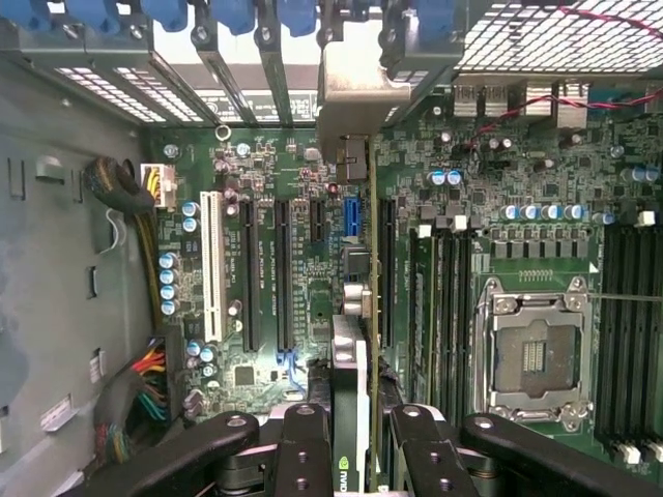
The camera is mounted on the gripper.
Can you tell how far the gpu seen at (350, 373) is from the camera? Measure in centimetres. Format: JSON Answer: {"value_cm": 12.8}
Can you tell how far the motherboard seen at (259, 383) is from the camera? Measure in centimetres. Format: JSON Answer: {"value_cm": 25.1}
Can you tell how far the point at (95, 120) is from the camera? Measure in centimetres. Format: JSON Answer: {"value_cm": 18.7}
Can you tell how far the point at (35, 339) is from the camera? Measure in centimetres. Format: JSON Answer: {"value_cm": 14.6}
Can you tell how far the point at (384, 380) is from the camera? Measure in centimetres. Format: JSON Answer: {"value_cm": 14.0}
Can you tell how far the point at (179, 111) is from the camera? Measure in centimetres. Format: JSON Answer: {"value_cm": 20.2}
